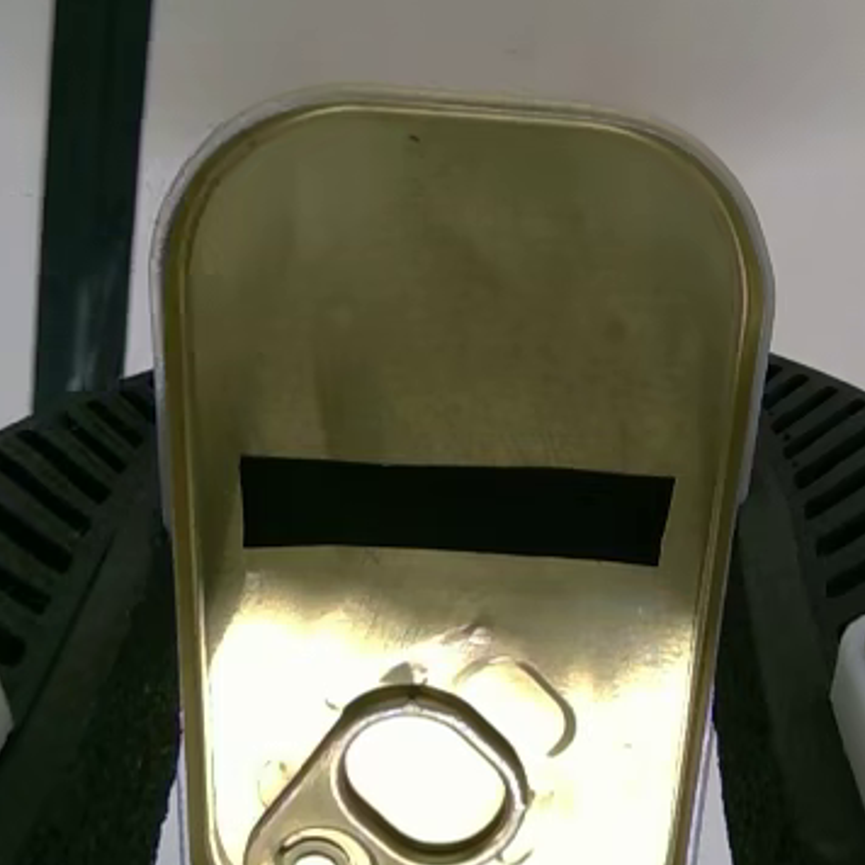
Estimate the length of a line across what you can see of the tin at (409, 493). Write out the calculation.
Real span: about 5.5 cm
Edges: (164, 493), (744, 493)
Span in the image = 744 - 164 = 580 px
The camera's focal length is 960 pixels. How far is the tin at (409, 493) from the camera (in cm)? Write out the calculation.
Distance from the camera = focal length * real span / span in the image = 960 * 5.5 / 580 = 9.1 cm
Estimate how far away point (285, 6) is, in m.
0.182
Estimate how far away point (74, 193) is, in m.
0.186
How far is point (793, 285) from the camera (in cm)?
19.9
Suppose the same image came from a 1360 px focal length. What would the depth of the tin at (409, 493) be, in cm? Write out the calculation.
Distance from the camera = focal length * real span / span in the image = 1360 * 5.5 / 580 = 12.9 cm
